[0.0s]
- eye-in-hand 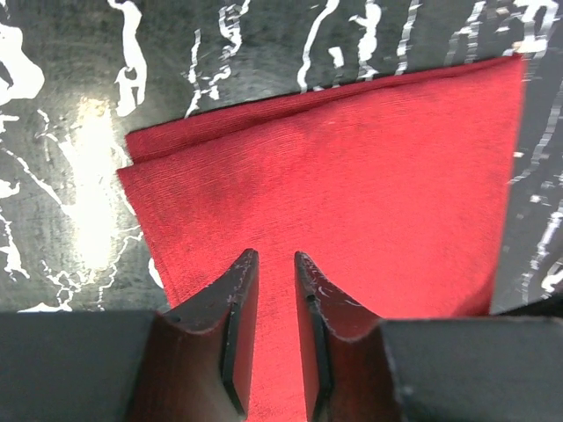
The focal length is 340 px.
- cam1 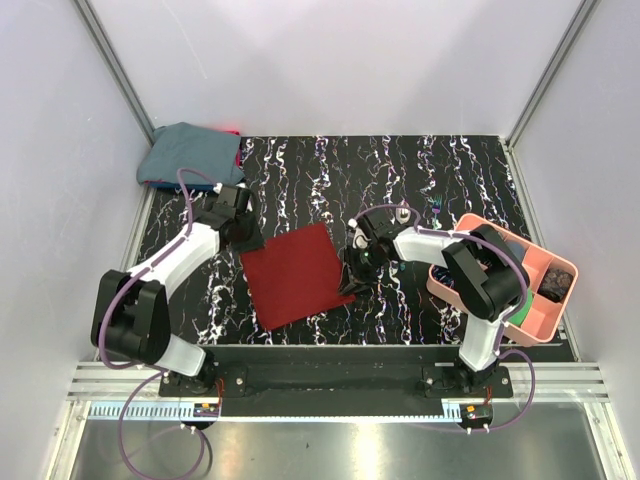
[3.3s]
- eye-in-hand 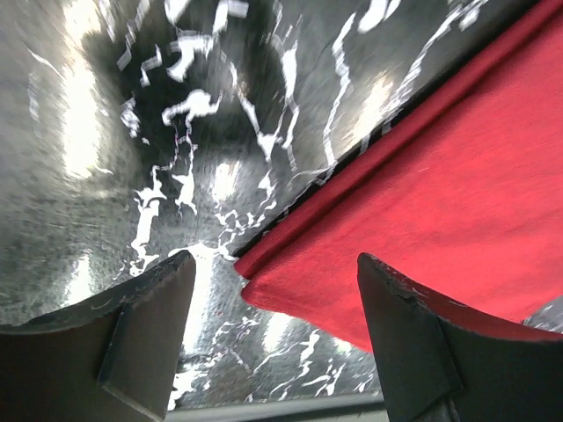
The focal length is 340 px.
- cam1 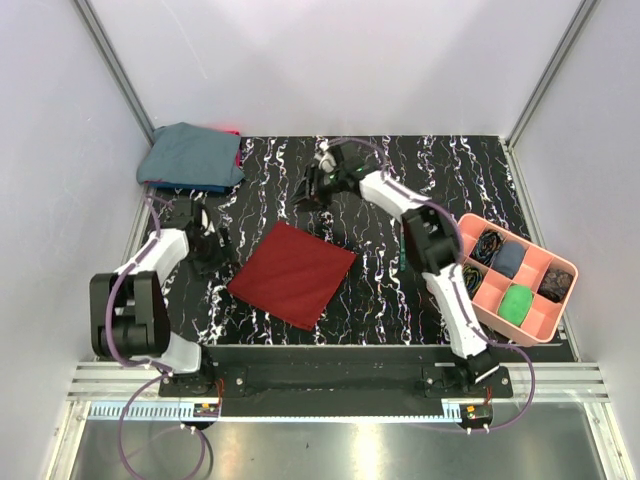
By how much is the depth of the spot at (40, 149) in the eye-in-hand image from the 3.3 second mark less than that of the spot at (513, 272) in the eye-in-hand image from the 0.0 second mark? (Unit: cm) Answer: 17.6 cm
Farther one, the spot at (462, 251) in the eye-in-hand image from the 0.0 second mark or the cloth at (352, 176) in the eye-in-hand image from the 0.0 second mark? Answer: The spot at (462, 251) in the eye-in-hand image from the 0.0 second mark
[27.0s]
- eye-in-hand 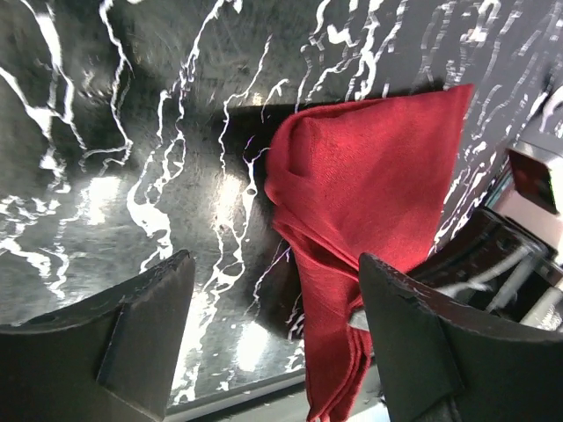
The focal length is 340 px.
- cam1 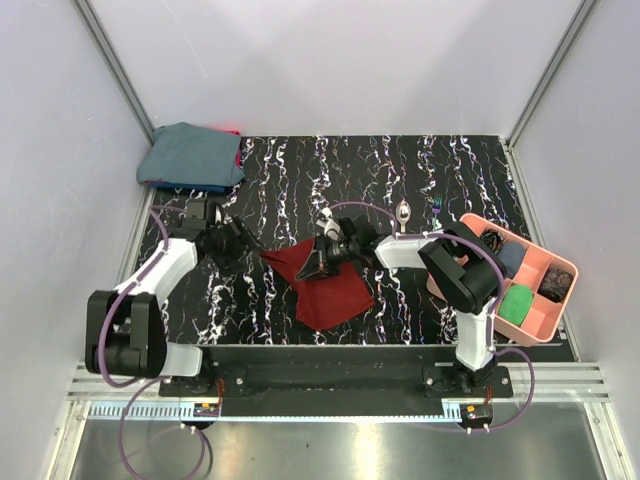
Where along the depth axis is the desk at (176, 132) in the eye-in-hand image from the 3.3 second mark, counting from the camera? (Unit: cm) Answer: 13.9 cm
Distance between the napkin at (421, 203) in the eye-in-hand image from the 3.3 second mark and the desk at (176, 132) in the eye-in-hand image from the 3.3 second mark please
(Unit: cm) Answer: 13.8 cm
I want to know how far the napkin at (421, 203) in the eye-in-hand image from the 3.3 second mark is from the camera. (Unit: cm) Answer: 19.6 cm
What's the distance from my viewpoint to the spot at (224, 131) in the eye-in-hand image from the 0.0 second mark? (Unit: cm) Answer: 19.2 cm
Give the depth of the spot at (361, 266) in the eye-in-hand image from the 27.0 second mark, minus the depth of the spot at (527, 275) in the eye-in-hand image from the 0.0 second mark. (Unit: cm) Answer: -16.8 cm
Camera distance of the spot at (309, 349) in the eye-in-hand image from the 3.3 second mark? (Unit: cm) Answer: 25.7 cm
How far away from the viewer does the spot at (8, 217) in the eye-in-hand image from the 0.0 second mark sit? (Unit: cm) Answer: 18.0 cm
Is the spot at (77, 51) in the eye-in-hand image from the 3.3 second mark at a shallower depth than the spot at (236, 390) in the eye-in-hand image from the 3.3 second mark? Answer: Yes
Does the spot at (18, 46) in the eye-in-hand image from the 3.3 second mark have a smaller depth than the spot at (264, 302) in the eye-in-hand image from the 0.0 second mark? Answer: Yes
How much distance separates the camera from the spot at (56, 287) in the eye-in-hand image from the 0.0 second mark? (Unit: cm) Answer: 20.0 cm
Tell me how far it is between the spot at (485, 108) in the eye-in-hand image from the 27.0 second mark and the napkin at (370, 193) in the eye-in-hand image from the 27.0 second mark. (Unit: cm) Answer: 16.1 cm
